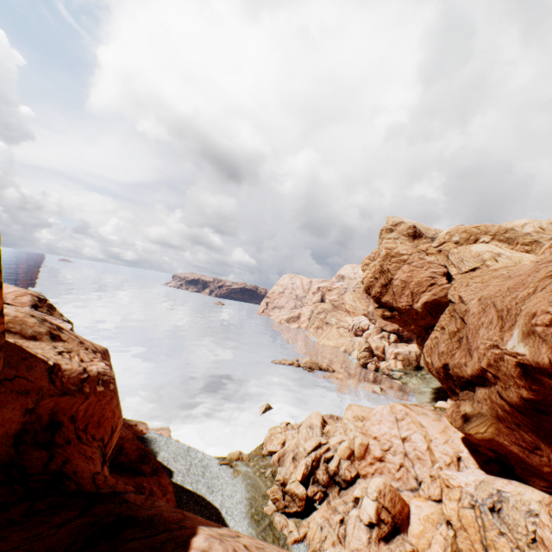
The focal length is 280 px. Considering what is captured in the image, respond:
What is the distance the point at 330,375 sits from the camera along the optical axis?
233 feet

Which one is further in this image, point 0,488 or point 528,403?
point 528,403

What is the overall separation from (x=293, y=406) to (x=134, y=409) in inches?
1011

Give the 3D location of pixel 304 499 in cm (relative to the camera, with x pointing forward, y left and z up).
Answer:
(2520, -256, -2044)

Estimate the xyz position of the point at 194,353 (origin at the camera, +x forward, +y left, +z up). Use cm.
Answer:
(6944, 2051, -1942)

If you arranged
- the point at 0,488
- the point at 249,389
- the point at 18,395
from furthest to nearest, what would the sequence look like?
the point at 249,389 > the point at 18,395 > the point at 0,488

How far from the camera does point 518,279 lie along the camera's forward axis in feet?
61.9

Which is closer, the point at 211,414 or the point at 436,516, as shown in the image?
the point at 436,516

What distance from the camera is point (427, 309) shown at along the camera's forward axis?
5059 cm

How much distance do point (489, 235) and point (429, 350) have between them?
133ft

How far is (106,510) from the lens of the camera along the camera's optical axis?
689 cm

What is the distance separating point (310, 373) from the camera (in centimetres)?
7038

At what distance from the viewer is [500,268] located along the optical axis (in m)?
24.5

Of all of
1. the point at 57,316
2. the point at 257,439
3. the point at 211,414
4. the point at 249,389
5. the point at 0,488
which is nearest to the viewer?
the point at 0,488

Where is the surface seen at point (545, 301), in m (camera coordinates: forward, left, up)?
(15.32, -14.96, -1.41)

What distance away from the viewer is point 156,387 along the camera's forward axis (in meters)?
47.1

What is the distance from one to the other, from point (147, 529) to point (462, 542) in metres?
24.9

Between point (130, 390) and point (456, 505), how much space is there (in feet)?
145

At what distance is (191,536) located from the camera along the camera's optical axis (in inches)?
227

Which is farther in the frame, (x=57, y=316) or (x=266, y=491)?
(x=57, y=316)

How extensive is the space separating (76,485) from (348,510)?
2519cm

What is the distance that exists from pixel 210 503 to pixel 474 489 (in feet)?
69.2

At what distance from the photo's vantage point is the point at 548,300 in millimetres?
15219
